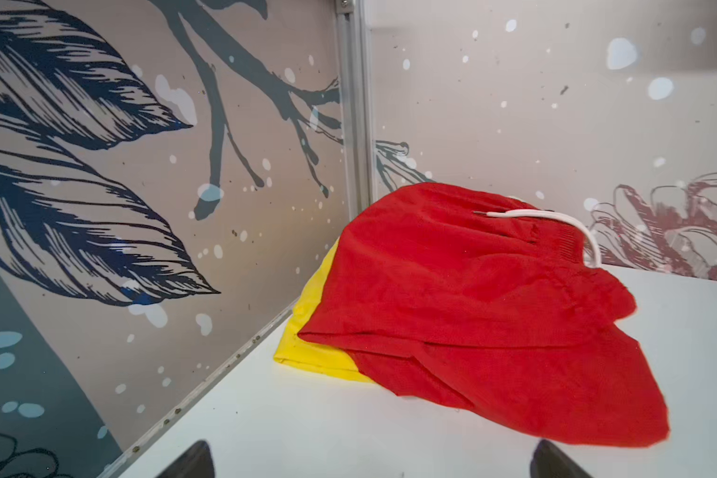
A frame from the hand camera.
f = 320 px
- required lateral move for the red shorts near (x=482, y=315): right
- gripper lateral delta to the yellow shorts near (x=323, y=360) (millimetres; use signs: + is left): +40
- the yellow shorts near (x=323, y=360) offset from the gripper tips along pointing direction (millimetres): 167
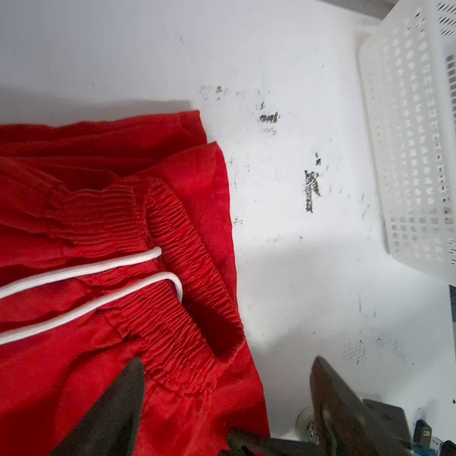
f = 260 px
- required lateral move for the white lattice basket near (x=454, y=158): right
- the white lattice basket near (x=454, y=158) offset from the gripper tips along pointing direction (millimetres): 181
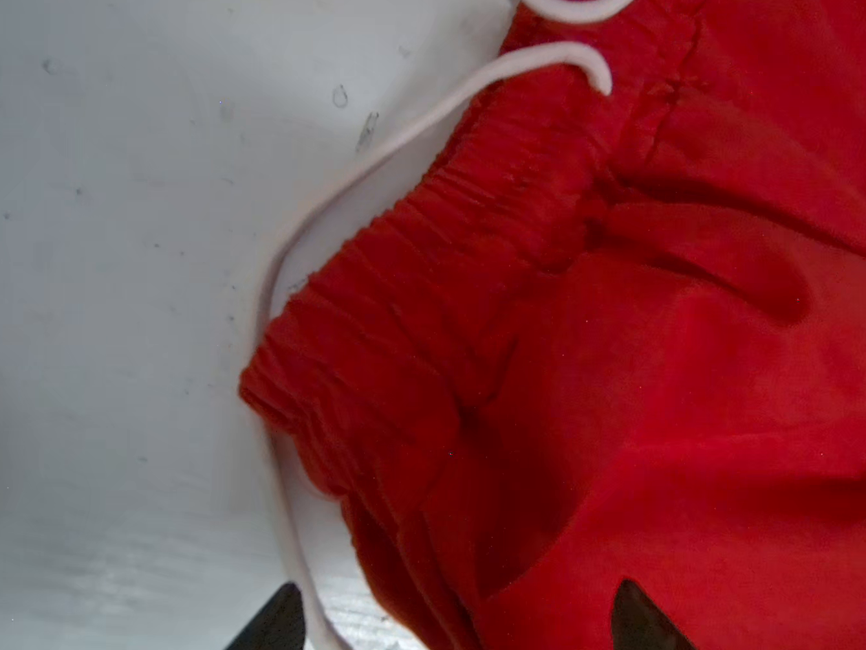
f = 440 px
- required lateral move for the white drawstring near (x=285, y=238): left
- the white drawstring near (x=285, y=238) offset from the gripper tips along pointing direction (millimetres): 55
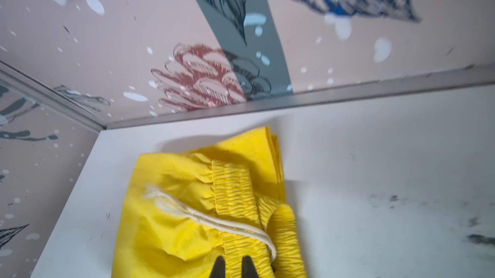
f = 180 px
- required lateral move for the drawstring near (x=213, y=221): left
- the elastic waistband near (x=235, y=197) offset from the gripper tips along pointing direction (millimetres): 110
